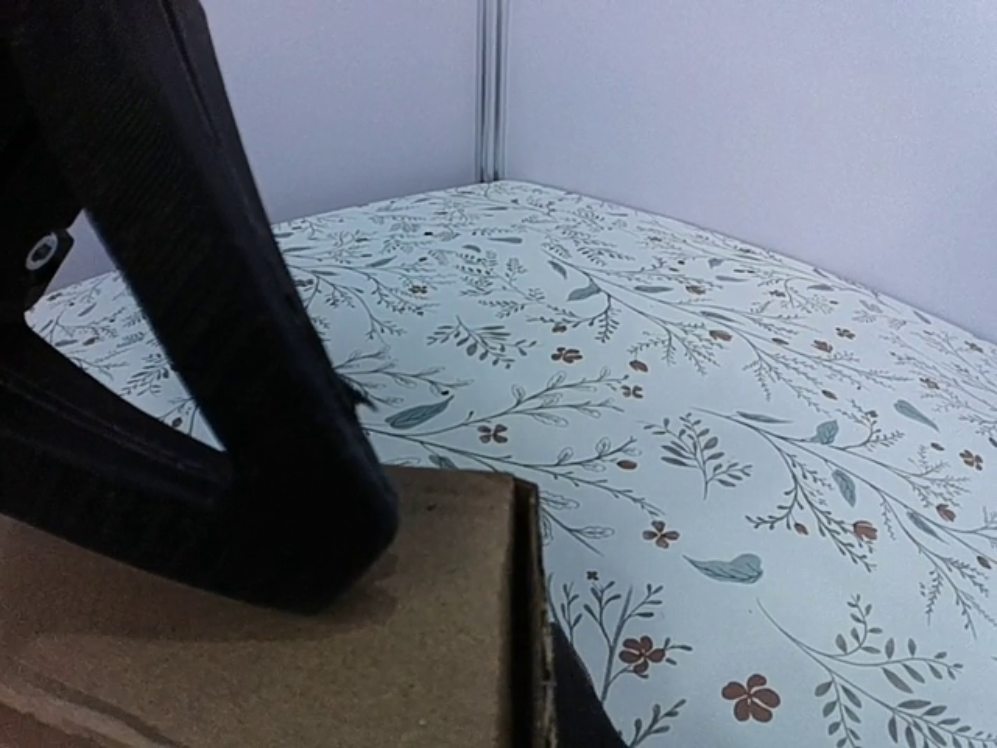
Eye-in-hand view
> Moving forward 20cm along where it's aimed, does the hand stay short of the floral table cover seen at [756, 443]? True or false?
False
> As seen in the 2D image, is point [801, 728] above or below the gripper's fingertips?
Below
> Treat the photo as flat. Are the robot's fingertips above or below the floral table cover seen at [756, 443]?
Below
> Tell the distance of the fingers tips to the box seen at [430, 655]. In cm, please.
5.5cm
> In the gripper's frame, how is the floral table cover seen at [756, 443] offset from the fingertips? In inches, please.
4.5in to the right; 1.4in down; 4.8in forward
